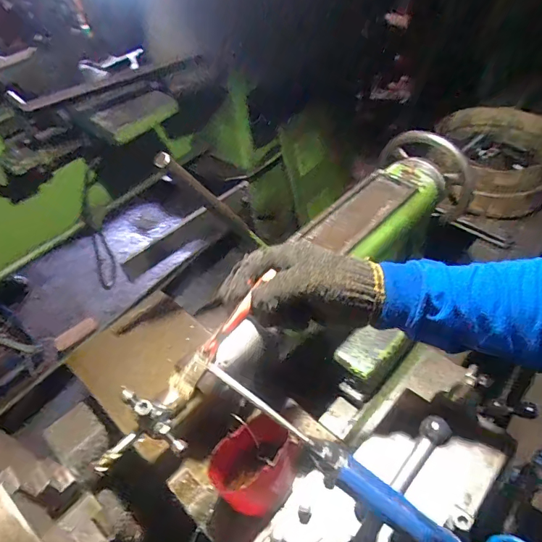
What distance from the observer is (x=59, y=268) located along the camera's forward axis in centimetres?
162.5

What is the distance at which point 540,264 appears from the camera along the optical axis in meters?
0.41

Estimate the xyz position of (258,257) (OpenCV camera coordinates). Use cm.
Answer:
(-1.3, -1.4, 42.2)

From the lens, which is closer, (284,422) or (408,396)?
(284,422)

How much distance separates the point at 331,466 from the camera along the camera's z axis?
0.29 metres

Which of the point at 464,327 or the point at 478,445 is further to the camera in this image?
the point at 478,445

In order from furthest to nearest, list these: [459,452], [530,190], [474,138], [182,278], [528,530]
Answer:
[182,278], [474,138], [530,190], [528,530], [459,452]

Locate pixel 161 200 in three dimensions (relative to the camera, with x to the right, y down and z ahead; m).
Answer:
(-0.416, -0.269, 1.564)

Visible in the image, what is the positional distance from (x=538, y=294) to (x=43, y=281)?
1677 millimetres

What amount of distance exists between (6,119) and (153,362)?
98.3 cm

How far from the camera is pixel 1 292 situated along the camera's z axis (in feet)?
5.15

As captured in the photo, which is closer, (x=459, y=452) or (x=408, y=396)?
(x=459, y=452)

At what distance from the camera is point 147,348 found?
734mm

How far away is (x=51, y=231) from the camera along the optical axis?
1.54 m

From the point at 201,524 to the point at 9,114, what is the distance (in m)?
1.25

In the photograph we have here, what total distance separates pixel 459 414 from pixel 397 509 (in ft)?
1.02

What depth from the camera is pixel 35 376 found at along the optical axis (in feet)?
4.64

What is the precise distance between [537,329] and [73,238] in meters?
1.59

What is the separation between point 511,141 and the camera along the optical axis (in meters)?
1.19

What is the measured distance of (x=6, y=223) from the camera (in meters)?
1.45

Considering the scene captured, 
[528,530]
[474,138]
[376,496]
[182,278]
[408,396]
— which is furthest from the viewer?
[182,278]

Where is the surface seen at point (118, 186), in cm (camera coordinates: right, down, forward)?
(-56.2, -31.1, 150.9)

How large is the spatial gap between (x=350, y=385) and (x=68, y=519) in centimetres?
46.3
